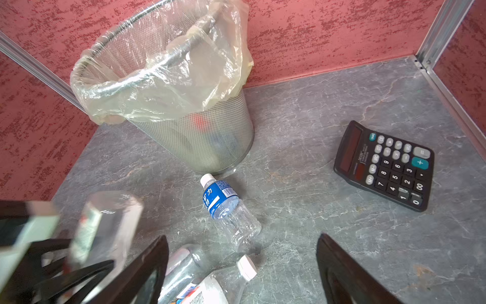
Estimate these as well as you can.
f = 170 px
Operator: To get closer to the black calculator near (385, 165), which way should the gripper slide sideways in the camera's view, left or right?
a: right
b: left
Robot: a
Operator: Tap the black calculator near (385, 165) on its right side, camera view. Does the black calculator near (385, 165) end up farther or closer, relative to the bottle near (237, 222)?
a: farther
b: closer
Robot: b
